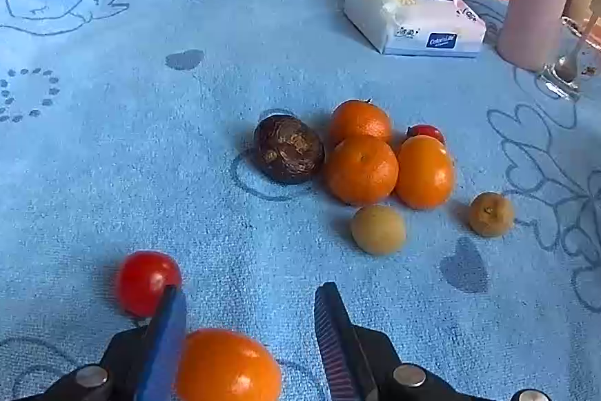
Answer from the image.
What's the actual width across the dark wrinkled fruit at column 286, row 147?
Around 4.0 centimetres

Is the small round orange fruit at column 228, row 377 nearer the camera than the dark wrinkled fruit at column 286, row 147, or is it the reverse?
The small round orange fruit

Tell me the distance between the small red tomato at column 144, row 275 and the small round orange fruit at column 228, row 377.
Around 5.8 centimetres

